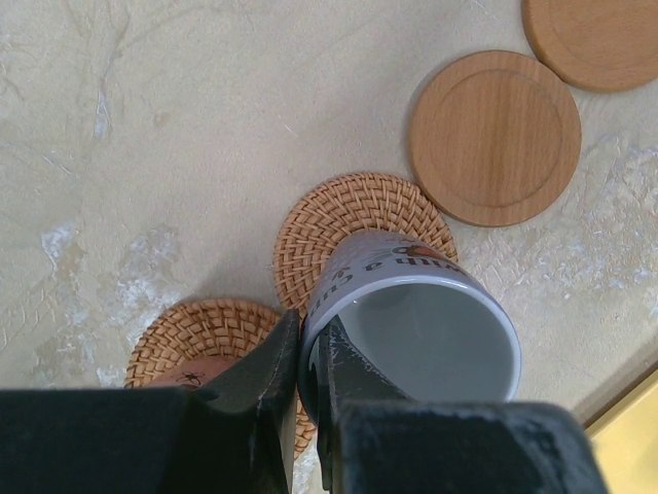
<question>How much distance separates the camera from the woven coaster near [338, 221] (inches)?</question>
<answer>I'd estimate 8.2 inches.</answer>
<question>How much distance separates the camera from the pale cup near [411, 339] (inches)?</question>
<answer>I'd estimate 6.8 inches.</answer>
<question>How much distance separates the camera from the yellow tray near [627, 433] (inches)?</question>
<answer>I'd estimate 8.8 inches.</answer>
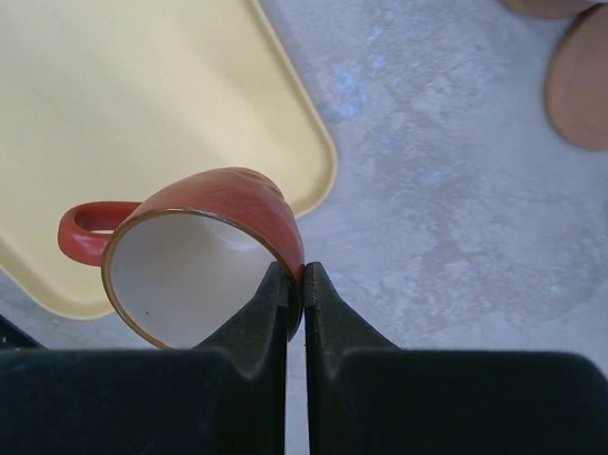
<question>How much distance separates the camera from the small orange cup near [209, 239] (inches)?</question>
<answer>I'd estimate 7.0 inches.</answer>
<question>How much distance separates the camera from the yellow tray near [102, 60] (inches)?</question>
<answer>I'd estimate 9.1 inches.</answer>
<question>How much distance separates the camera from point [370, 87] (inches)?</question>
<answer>I'd estimate 9.8 inches.</answer>
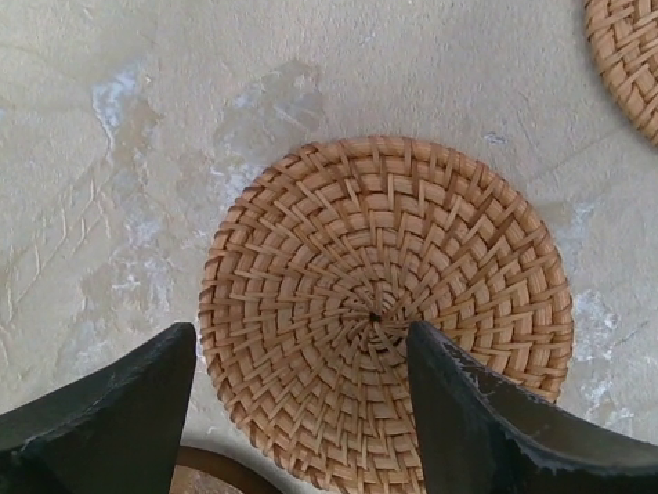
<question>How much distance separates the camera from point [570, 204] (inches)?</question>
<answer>I'd estimate 5.7 inches.</answer>
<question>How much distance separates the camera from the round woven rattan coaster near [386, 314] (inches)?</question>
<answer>I'd estimate 6.0 inches.</answer>
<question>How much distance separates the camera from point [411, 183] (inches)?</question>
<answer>I'd estimate 5.7 inches.</answer>
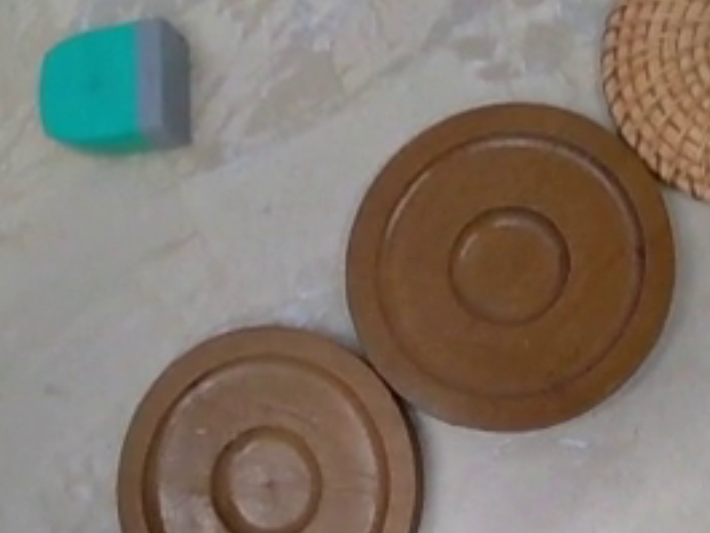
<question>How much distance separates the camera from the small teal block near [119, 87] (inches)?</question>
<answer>I'd estimate 15.4 inches.</answer>
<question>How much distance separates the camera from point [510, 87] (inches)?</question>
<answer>I'd estimate 14.5 inches.</answer>
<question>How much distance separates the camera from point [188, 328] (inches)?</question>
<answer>I'd estimate 15.2 inches.</answer>
